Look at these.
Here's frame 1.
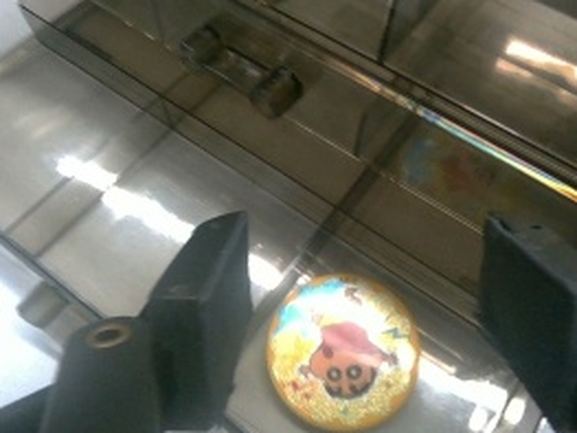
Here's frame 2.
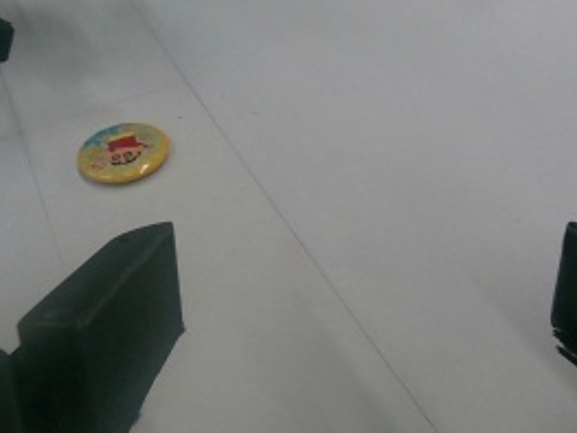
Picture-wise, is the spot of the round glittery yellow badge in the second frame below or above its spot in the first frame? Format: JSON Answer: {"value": "above"}
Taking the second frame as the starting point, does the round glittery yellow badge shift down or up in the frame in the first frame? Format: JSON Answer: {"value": "down"}
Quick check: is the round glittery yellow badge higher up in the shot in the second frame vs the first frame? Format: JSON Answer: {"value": "yes"}
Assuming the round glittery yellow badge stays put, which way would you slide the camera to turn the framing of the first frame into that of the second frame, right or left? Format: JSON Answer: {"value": "right"}
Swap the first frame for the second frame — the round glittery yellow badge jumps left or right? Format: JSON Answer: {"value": "left"}
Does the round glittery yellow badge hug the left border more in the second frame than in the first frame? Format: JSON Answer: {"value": "yes"}
